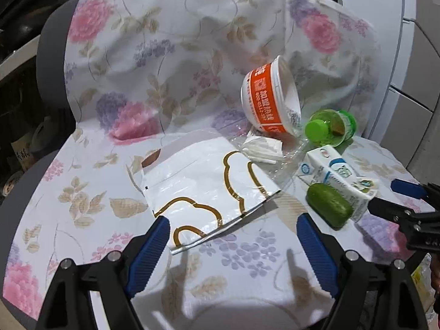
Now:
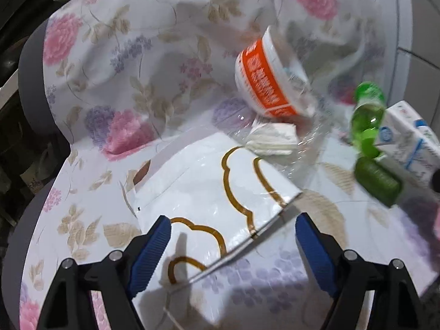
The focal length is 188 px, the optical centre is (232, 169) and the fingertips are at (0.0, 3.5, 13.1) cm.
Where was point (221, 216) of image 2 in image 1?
[220, 199]
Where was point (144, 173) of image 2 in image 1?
[153, 159]
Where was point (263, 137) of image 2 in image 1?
[256, 147]
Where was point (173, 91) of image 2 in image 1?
[184, 94]
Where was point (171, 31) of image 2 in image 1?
[193, 41]
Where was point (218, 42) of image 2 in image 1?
[230, 59]
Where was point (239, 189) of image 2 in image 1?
[235, 181]
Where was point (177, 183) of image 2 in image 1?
[185, 171]
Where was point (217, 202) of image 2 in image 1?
[217, 189]
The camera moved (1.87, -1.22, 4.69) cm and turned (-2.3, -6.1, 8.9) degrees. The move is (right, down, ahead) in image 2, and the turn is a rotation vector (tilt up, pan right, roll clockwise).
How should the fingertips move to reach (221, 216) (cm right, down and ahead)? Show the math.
In image 1: (220, 199)
Lens distortion: small
Corrected for the turn = (220, 199) rotated by (2.3, 6.1, -8.9) degrees = (244, 191)
Disparity in y = 191 − 216 = -25 px
Pixels from centre = 191 − 169 = 22 px
Depth = (focal length × move down − pixels from centre × move ahead) ÷ disparity = (188 × (-1.22) − 22 × 4.69) ÷ (-25) = (-229.36 − 103.18) ÷ (-25) = -332.54 ÷ (-25) = 13.3 cm
Right of the camera = (x − centre x) × depth ÷ focal length = (221 − 232) × 13.3 ÷ 188 = -0.8 cm
Down from the camera = (y − centre y) × depth ÷ focal length = (216 − 169) × 13.3 ÷ 188 = 3.3 cm
Offset = (right, down, depth) − fingertips = (-0.8, 3.3, 13.3) − (0.0, 3.5, 13.1) = (-0.8, -0.2, 0.2) cm
Would closing now pinch that exact spot? yes
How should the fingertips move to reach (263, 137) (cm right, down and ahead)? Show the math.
In image 1: (256, 147)
Lens distortion: small
Corrected for the turn = (256, 147) rotated by (2.3, 6.1, -8.9) degrees = (272, 134)
Disparity in x = 272 − 263 = 9 px, too small to triangulate
Estimated depth ≈ 18.6 cm
Right of the camera = (x − centre x) × depth ÷ focal length = (263 − 232) × 18.6 ÷ 188 = 3.1 cm
Down from the camera = (y − centre y) × depth ÷ focal length = (137 − 169) × 18.6 ÷ 188 = -3.2 cm
Offset = (right, down, depth) − fingertips = (3.1, -3.2, 18.6) − (0.0, 3.5, 13.1) = (3.1, -6.7, 5.5) cm
Would closing now pinch that exact spot? no
